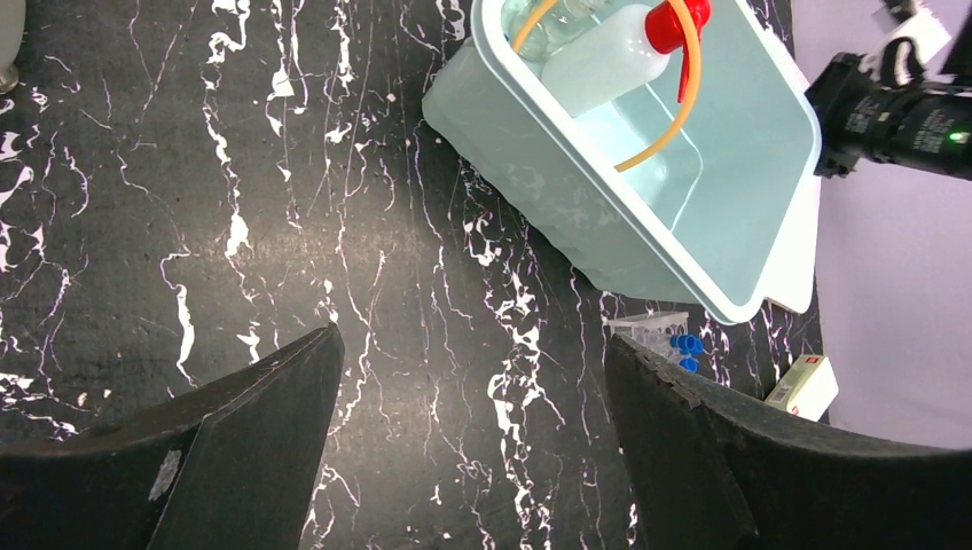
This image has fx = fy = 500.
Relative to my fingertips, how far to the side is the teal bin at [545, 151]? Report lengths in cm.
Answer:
4.5 to the right
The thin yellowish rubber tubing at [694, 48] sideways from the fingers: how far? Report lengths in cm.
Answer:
14.9 to the right
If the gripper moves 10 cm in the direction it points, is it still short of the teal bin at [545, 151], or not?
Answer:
Yes.
